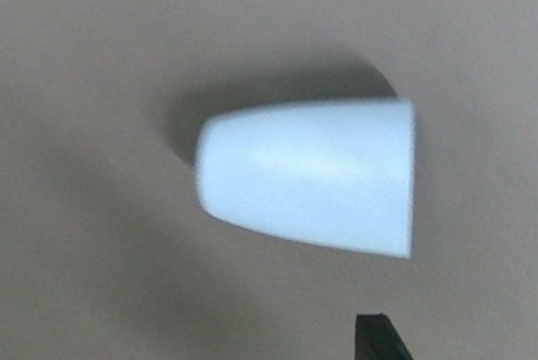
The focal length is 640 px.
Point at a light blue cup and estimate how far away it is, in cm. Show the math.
Location: (310, 173)
Endpoints: (197, 173), (412, 178)
Span in the image = sqrt((412 - 197)^2 + (178 - 173)^2) = 215 px
Actual span: about 10.2 cm
Depth = focal length * actual span / span in the image = 640 * 10.2 / 215 = 30.4 cm
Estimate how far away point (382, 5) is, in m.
0.323
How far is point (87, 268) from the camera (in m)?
0.425
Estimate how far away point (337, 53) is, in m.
0.337
